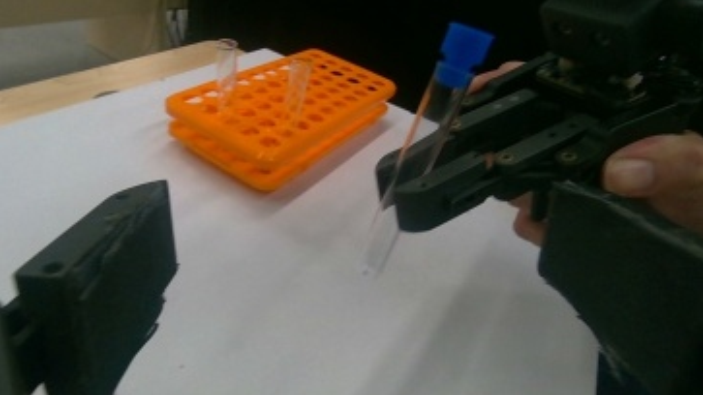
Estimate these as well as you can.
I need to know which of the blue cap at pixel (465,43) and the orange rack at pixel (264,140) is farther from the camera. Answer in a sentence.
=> As for the blue cap at pixel (465,43) and the orange rack at pixel (264,140), the farther away is the orange rack.
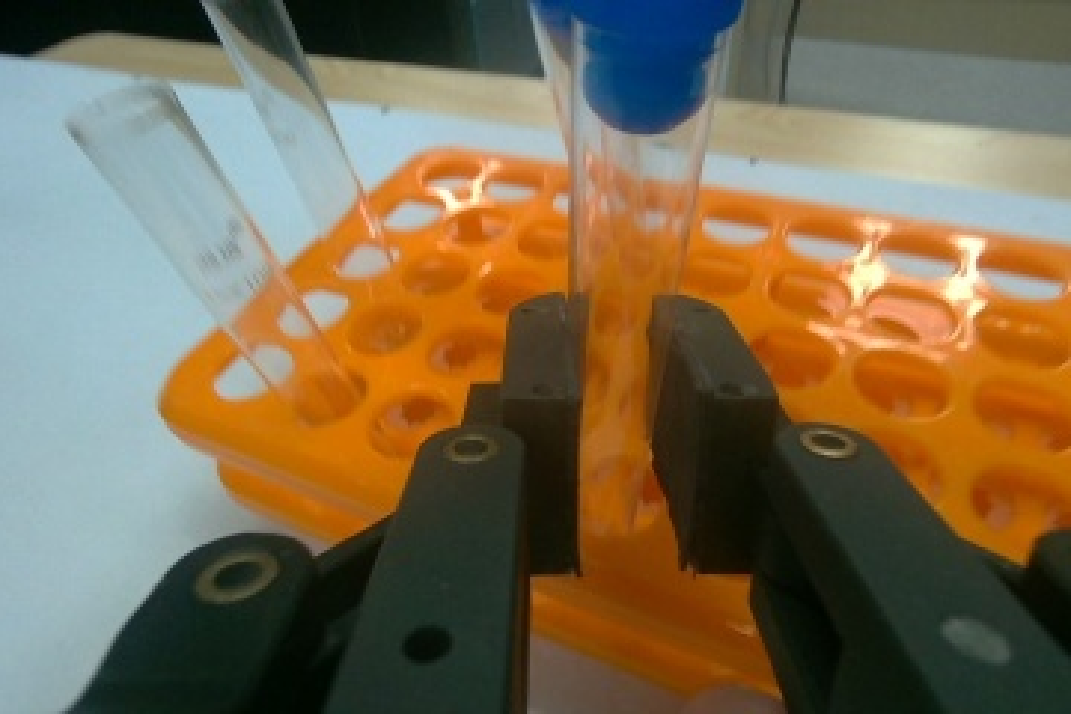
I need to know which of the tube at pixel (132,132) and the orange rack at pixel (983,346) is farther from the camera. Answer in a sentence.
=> As for the tube at pixel (132,132) and the orange rack at pixel (983,346), the farther away is the orange rack.
